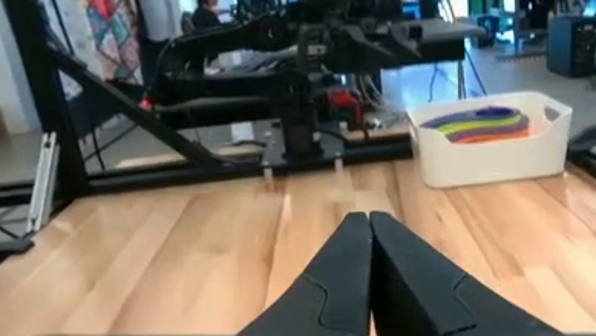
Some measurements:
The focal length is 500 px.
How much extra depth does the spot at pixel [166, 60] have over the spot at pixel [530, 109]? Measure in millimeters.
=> 160 millimeters.
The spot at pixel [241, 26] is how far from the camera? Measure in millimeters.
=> 734 millimeters.
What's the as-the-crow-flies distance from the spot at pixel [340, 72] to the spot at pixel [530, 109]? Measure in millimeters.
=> 279 millimeters.
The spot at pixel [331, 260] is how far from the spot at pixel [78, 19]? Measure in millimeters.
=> 5153 millimeters.
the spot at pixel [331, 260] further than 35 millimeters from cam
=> Yes.
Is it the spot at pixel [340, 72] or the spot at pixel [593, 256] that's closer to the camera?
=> The spot at pixel [593, 256].
